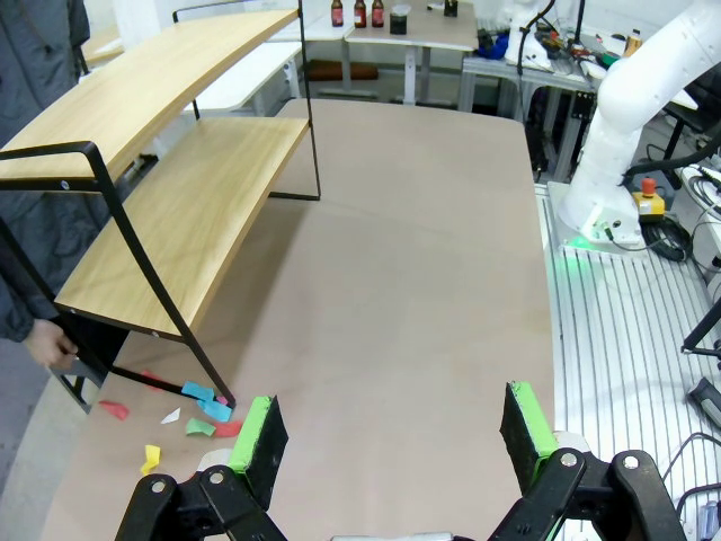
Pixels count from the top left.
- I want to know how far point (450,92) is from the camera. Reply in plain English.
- Its depth is about 297.3 cm.
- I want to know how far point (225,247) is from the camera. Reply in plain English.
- Close to 42.0 cm.
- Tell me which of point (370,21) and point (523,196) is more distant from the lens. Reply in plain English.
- Point (370,21) sits farther back.
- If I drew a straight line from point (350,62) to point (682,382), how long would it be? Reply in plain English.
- Looks like 292.2 cm.
